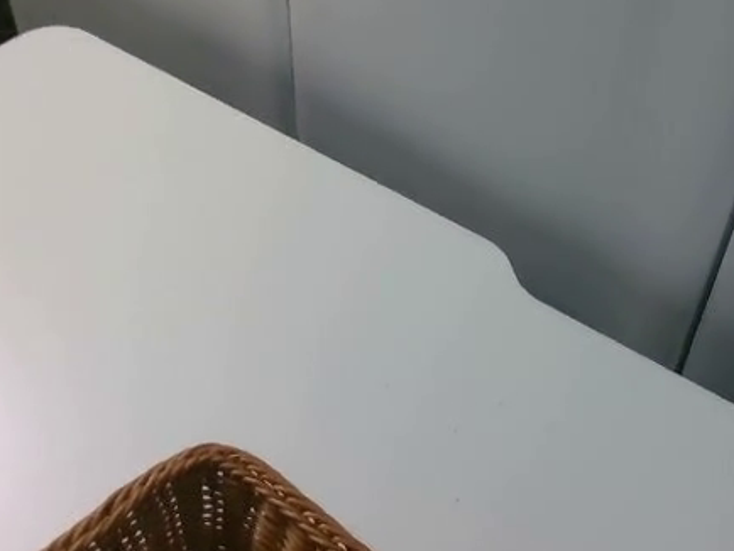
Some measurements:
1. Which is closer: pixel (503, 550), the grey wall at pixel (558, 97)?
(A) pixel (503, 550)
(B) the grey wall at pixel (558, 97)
(A)
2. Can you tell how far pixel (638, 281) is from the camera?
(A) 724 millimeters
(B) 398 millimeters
(A)
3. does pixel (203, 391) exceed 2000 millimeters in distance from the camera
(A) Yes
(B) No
(B)
